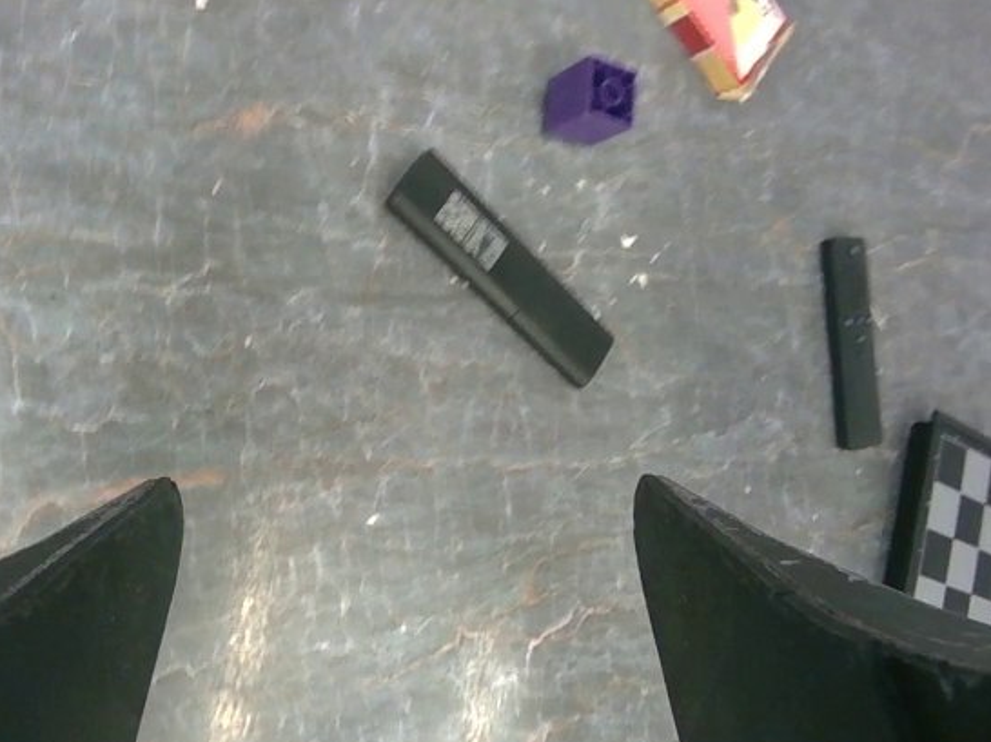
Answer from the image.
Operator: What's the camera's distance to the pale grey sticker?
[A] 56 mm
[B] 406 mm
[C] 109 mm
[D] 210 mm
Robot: [B]
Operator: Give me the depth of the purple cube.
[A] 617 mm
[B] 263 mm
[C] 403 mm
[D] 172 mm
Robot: [C]
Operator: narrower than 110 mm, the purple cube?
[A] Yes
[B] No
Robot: [A]
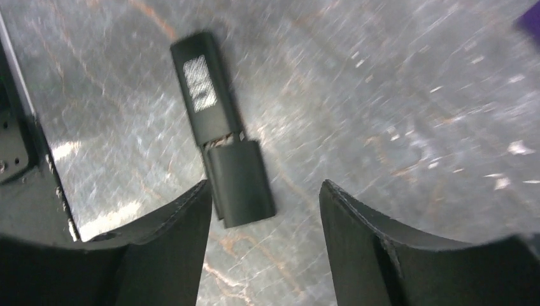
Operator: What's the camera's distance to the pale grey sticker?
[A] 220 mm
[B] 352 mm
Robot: [A]
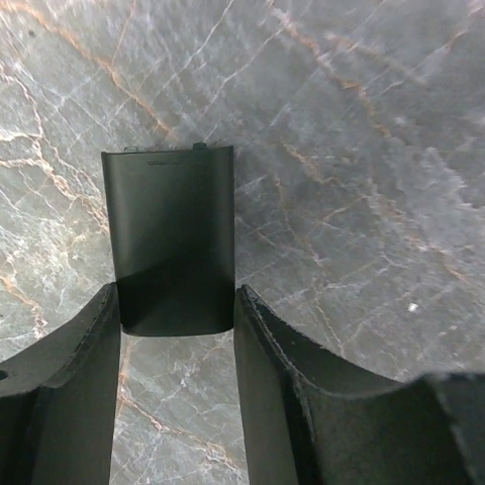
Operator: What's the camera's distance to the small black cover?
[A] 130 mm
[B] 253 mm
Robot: [A]
